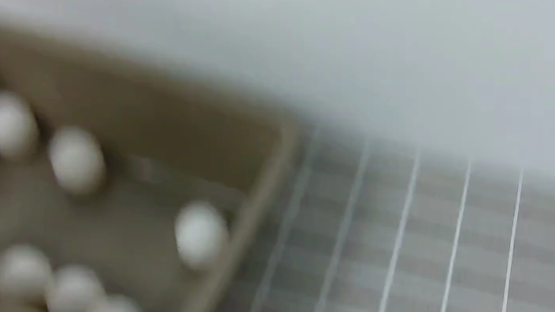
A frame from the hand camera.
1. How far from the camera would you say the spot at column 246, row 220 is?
approximately 0.497 metres
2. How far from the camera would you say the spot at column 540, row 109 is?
approximately 0.568 metres
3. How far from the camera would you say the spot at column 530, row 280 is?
approximately 0.558 metres
